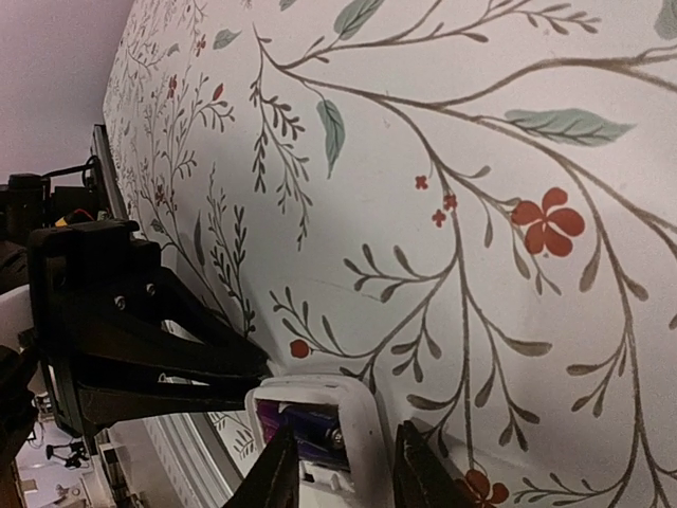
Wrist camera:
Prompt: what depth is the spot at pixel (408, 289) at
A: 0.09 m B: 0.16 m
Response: A

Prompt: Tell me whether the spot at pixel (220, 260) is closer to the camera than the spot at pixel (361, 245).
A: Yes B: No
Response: B

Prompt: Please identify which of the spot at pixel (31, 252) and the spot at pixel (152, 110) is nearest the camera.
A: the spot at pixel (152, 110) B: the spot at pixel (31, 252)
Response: B

